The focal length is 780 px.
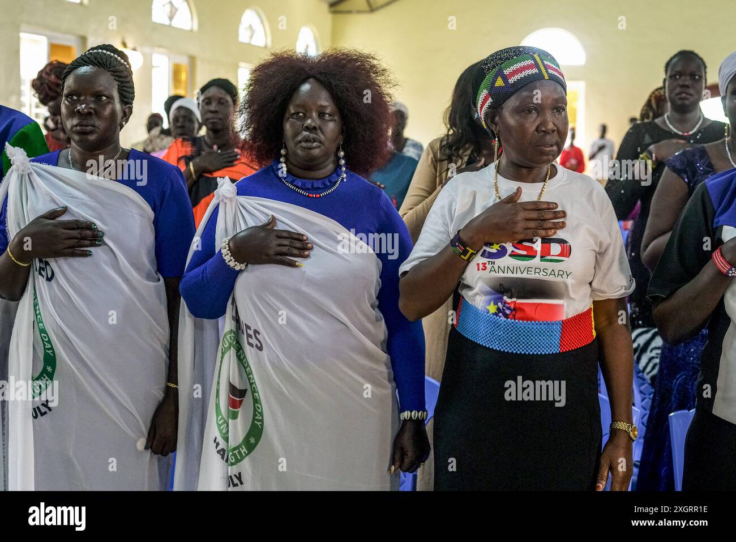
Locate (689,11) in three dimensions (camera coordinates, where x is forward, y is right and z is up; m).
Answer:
(16.50, 6.83, 5.50)

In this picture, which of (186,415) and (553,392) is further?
(186,415)

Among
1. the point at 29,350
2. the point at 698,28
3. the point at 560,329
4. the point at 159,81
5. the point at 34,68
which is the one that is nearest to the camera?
the point at 560,329

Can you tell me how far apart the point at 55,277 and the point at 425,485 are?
1.38 meters

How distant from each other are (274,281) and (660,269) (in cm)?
106

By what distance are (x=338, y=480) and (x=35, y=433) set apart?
0.94 meters

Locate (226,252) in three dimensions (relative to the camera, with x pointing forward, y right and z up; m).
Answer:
(2.18, -0.40, 0.05)

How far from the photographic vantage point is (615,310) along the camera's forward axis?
203cm

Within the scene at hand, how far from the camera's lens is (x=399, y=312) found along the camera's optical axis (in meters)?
2.28

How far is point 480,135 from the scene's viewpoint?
9.41ft

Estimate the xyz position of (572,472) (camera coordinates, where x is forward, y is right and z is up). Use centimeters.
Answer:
(197, 52, -51)

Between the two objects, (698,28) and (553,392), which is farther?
(698,28)

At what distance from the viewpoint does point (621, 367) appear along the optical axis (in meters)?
2.03

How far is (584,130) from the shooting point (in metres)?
17.8

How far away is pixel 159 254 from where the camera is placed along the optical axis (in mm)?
2414

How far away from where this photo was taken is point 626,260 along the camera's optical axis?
2035 millimetres

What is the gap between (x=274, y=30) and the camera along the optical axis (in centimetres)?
1580

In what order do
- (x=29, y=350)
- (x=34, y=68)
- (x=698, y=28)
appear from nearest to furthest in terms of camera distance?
(x=29, y=350)
(x=34, y=68)
(x=698, y=28)

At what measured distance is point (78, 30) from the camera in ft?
34.8

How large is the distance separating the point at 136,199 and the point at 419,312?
0.95 meters

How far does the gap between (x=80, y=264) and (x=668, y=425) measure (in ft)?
7.27

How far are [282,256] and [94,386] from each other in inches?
29.0
